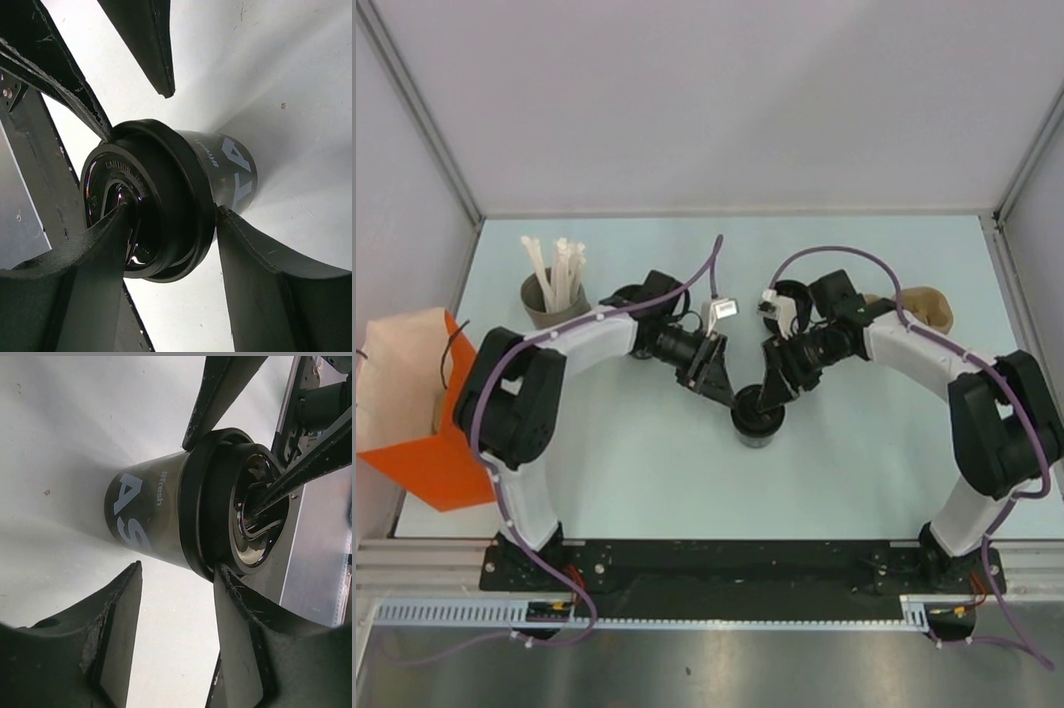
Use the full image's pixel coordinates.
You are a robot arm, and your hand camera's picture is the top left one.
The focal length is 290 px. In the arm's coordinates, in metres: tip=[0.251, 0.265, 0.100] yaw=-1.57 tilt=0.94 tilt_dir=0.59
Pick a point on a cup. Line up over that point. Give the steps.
Cup: at (231, 172)
Where the gripper would land: (173, 210)
Gap right in the image ≈ 0.017 m
Gap up in the image ≈ 0.018 m
Image right, in the arm's axes = (cos(yaw), sin(yaw)) = (cos(-1.57), sin(-1.57)) = (0.001, -1.000)
Image up, in the arm's axes = (-sin(yaw), cos(yaw)) = (1.000, 0.001)
Move = gap right × image right + gap up × image up = 0.017 × (0.001, -1.000) + 0.018 × (1.000, 0.001) = (0.018, -0.017) m
Target = tip + move = (0.251, 0.265) + (0.018, -0.017) = (0.269, 0.248) m
Distance to move = √(0.018² + (-0.017)²) = 0.025 m
Lined up to begin with (within 0.02 m)? 0.025 ≥ 0.02, so no
